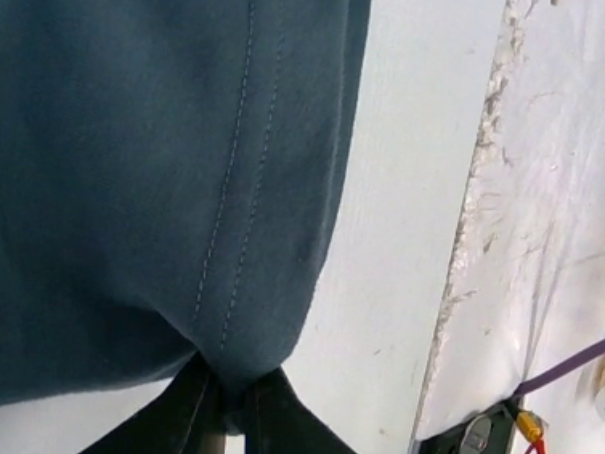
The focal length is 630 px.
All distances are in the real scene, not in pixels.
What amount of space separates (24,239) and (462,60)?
18.3 centimetres

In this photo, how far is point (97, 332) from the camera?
13.9 cm

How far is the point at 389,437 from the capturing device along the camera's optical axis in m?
0.295

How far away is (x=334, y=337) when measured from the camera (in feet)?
0.800

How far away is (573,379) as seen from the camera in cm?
45.4

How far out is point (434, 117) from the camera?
9.82 inches

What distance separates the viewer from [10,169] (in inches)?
5.12

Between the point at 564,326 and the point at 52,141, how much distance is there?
0.368m

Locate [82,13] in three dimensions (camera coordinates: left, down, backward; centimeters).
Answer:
(4.5, -4.3, -12.8)

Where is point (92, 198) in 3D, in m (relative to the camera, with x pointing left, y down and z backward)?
(0.044, -0.006, -0.130)

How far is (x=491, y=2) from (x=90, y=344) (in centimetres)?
20.1

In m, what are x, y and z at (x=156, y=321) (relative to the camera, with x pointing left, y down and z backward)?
(0.033, 0.021, -0.139)

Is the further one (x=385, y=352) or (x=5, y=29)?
(x=385, y=352)

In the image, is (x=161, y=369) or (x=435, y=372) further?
(x=435, y=372)

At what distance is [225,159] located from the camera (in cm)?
12.9

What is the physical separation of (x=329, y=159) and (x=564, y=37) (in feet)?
0.695

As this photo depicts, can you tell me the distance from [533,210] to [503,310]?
0.054m

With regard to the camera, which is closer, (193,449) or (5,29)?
(193,449)

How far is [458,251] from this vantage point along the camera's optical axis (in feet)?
0.948

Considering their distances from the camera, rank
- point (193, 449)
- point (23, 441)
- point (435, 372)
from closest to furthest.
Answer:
point (193, 449)
point (23, 441)
point (435, 372)

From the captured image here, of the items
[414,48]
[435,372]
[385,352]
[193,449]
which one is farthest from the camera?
[435,372]

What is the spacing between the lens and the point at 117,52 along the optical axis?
0.421 feet
